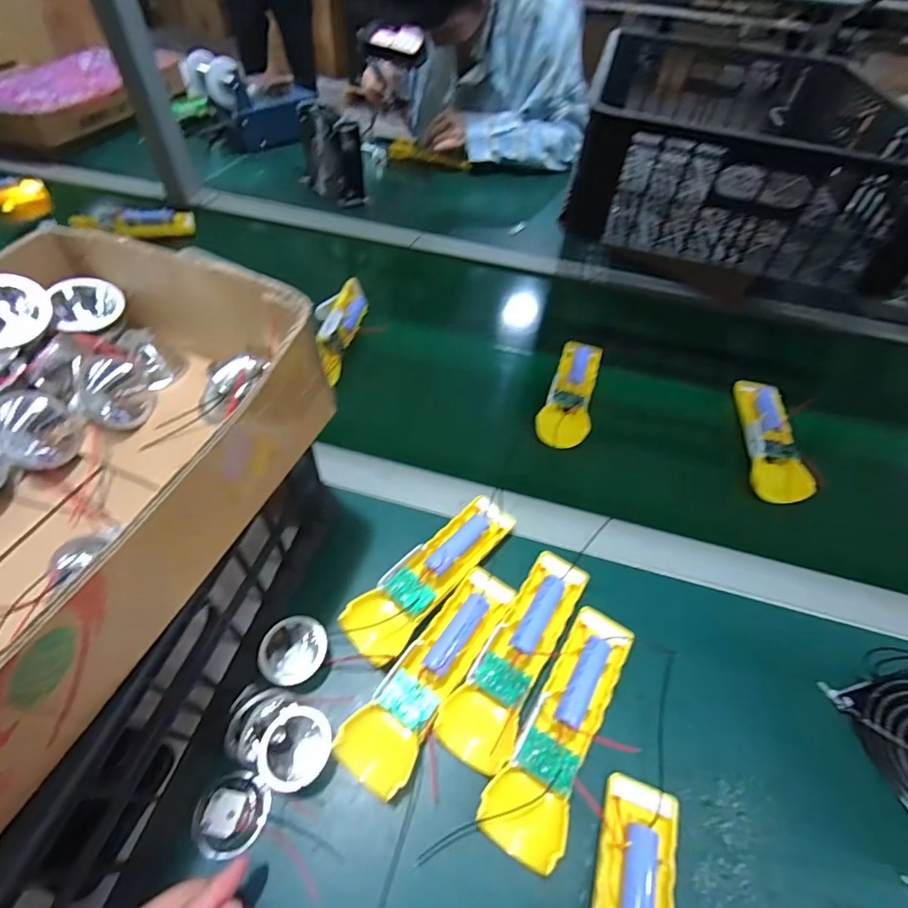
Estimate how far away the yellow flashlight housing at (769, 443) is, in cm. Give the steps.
Edges: (740, 380), (792, 504)
Real size ~ 14.5 cm
Apparent size = sqrt((792 - 740)**2 + (504 - 380)**2) = 134 px
Focal length ~ 480 px
Depth = focal length * real size / apparent size = 480 * 14.5 / 134 = 51.9 cm
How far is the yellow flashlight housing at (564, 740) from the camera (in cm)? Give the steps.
Edges: (596, 609), (515, 860)
Real size ~ 18.2 cm
Apparent size = sqrt((596 - 515)**2 + (860 - 609)**2) = 264 px
Depth = focal length * real size / apparent size = 480 * 18.2 / 264 = 33.1 cm
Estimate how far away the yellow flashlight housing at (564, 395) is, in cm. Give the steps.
Edges: (594, 346), (553, 448)
Real size ~ 12.5 cm
Apparent size = sqrt((594 - 553)**2 + (448 - 346)**2) = 110 px
Depth = focal length * real size / apparent size = 480 * 12.5 / 110 = 54.5 cm
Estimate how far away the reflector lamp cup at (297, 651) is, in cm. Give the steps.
Edges: (293, 615), (293, 687)
Real size ~ 5.1 cm
Apparent size = 687 - 615 = 72 px
Depth = focal length * real size / apparent size = 480 * 5.1 / 72 = 34.0 cm
